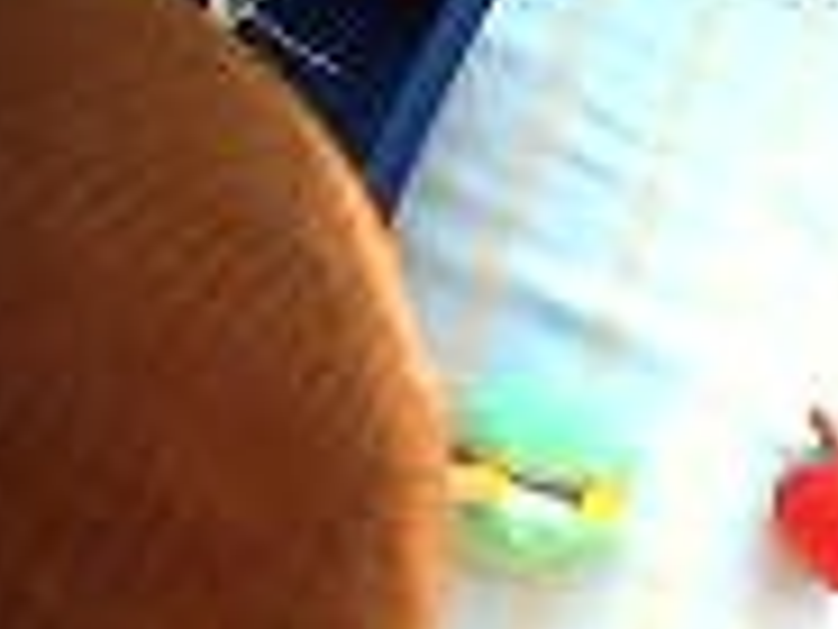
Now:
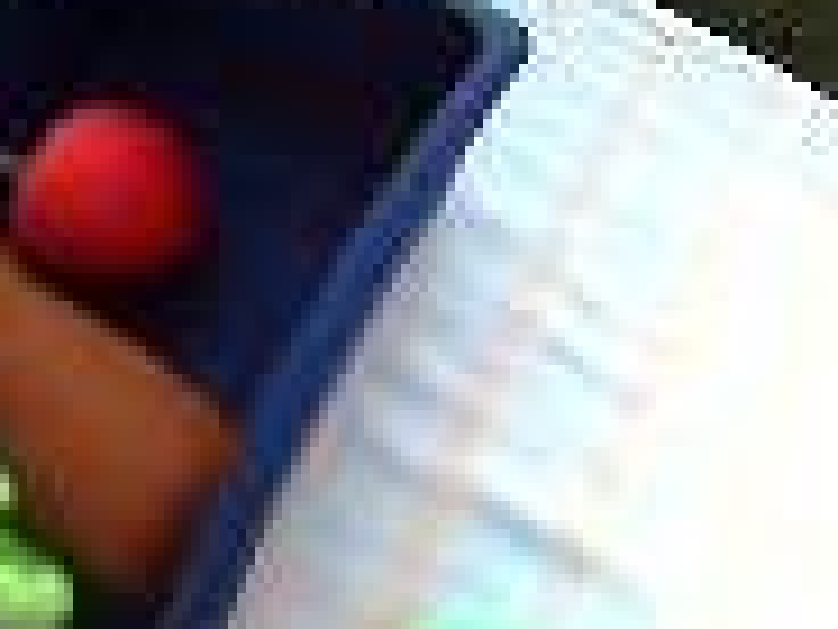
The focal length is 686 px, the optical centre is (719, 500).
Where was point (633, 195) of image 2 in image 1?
[632, 20]
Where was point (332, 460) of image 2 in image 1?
[400, 263]
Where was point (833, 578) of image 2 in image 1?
[832, 347]
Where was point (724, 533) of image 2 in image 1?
[736, 309]
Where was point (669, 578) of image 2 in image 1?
[693, 349]
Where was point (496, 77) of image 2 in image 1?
out of view
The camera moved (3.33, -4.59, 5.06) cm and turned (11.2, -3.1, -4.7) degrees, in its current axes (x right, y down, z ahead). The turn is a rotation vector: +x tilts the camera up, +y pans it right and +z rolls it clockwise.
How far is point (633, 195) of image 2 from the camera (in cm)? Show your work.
In image 1: (632, 20)
Lens distortion: too large to triangulate
Depth by eye: about 32.4 cm
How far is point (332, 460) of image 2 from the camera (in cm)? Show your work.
In image 1: (400, 263)
Lens distortion: too large to triangulate
Depth by eye: about 27.2 cm
